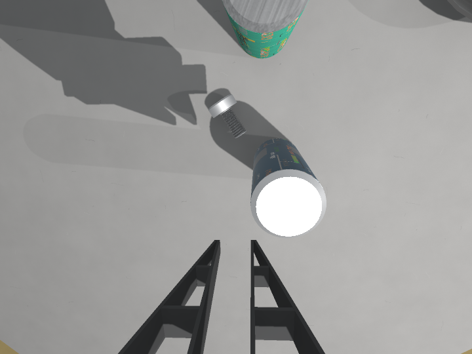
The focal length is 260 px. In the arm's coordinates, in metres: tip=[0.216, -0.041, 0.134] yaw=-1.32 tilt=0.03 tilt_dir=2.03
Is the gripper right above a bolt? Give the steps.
Bolt: at (227, 115)
Where the gripper would land: (247, 165)
Gap right in the image ≈ -0.020 m
Gap up in the image ≈ 0.061 m
Image right, in the arm's axes = (cos(yaw), sin(yaw)) = (cos(-1.32), sin(-1.32)) = (0.248, -0.969)
Image up, in the arm's axes = (-sin(yaw), cos(yaw)) = (0.969, 0.248)
Move = gap right × image right + gap up × image up = -0.020 × (0.248, -0.969) + 0.061 × (0.969, 0.248) = (0.054, 0.035) m
New position = tip + move = (0.216, -0.041) + (0.054, 0.035) = (0.270, -0.006) m
Distance to move = √(0.054² + 0.035²) = 0.064 m
Lined up (within 0.02 m)? 0.064 ≥ 0.02, so no
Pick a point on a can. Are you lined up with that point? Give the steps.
Can: at (285, 191)
Where the gripper would land: (247, 165)
Gap right in the image ≈ 0.031 m
Gap up in the image ≈ 0.019 m, ignoring height (the point only appears below the landing spot because of the viewpoint)
Image right, in the arm's axes = (cos(yaw), sin(yaw)) = (cos(-1.32), sin(-1.32)) = (0.248, -0.969)
Image up, in the arm's axes = (-sin(yaw), cos(yaw)) = (0.969, 0.248)
Move = gap right × image right + gap up × image up = 0.031 × (0.248, -0.969) + 0.019 × (0.969, 0.248) = (0.026, -0.025) m
New position = tip + move = (0.216, -0.041) + (0.026, -0.025) = (0.242, -0.066) m
Distance to move = √(0.026² + (-0.025)²) = 0.036 m
Lined up (within 0.02 m)? 0.036 ≥ 0.02, so no
